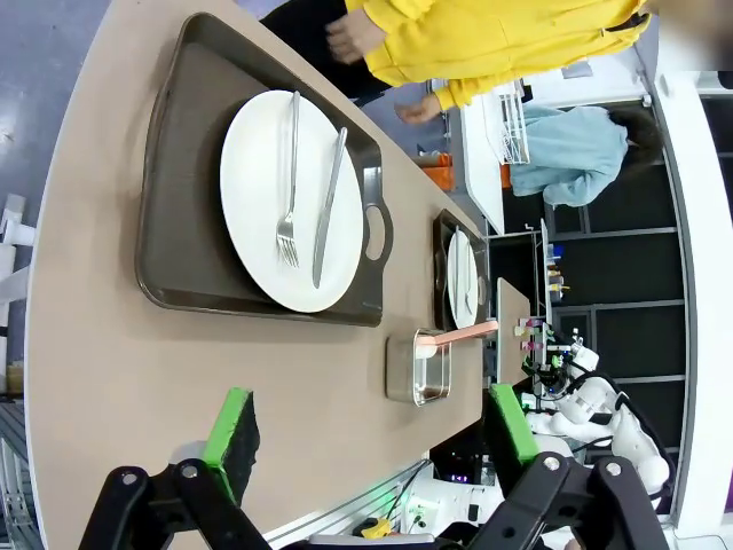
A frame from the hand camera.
Prompt: From the camera's point of view, which is nearer: point x=605, y=267 or point x=283, y=141? Format: JSON
Response: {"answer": "point x=283, y=141"}

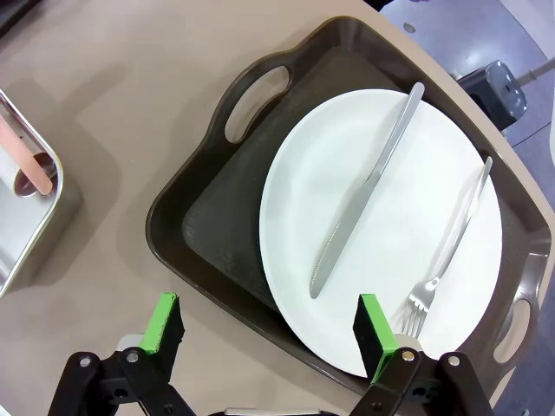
Prompt: From the camera's point of view, which is nearer: point x=322, y=113 or point x=505, y=43? Format: JSON
Response: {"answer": "point x=322, y=113"}

